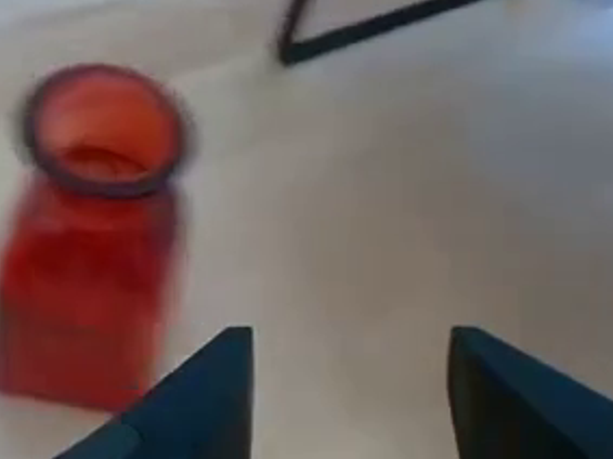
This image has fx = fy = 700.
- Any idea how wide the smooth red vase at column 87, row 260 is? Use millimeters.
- About 43 millimeters, judging by the image.
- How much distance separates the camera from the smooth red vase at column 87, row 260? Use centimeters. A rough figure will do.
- That's 18 centimeters.
